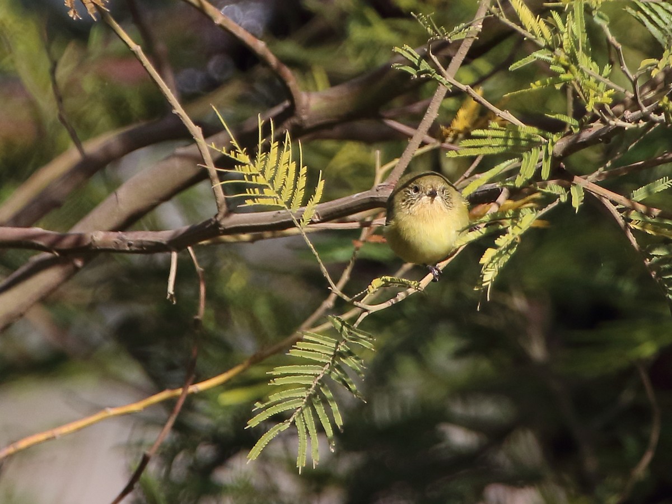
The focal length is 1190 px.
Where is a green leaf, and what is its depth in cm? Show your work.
Location: (312, 434)
Endpoints: (306, 406), (313, 467)
Span in pixels = √((313 − 306)² + (467 − 406)²) = 61 px
True span ≈ 3.3 cm
Distance from the camera = focal length × true span ÷ span in pixels = 1190 × 3.3 ÷ 61 = 64.4 cm
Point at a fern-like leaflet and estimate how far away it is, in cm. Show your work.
Location: (313, 387)
Endpoints: (252, 459), (350, 325)
Span in pixels = √((350 − 252)² + (459 − 325)²) = 166 px
True span ≈ 9.0 cm
Distance from the camera = focal length × true span ÷ span in pixels = 1190 × 9.0 ÷ 166 = 64.5 cm
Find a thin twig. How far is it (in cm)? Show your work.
Location: (177, 111)
Endpoints: (104, 10), (227, 211)
Span in pixels = √((227 − 104)² + (211 − 10)²) = 236 px
True span ≈ 13.4 cm
Distance from the camera = focal length × true span ÷ span in pixels = 1190 × 13.4 ÷ 236 = 67.6 cm
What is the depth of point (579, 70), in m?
0.569
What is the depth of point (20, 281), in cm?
85.8
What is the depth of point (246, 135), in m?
0.857
